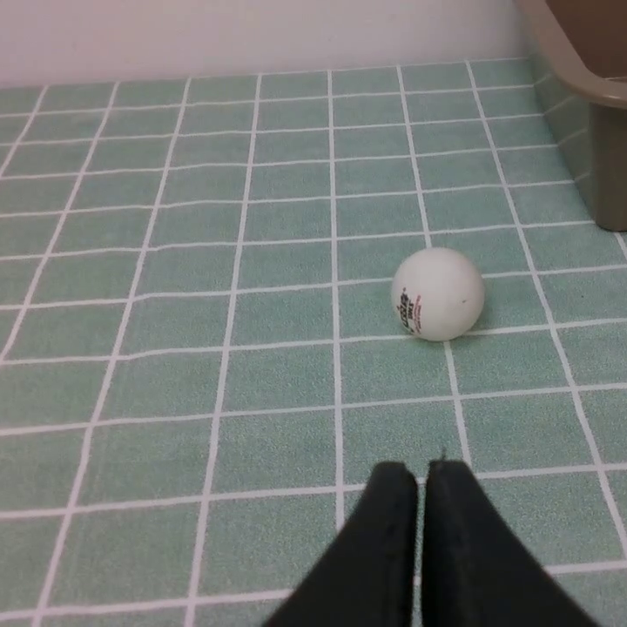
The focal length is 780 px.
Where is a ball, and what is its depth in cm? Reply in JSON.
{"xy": [436, 281], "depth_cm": 31.4}
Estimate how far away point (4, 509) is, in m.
0.272
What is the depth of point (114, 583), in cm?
25.2
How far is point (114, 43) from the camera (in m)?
0.521
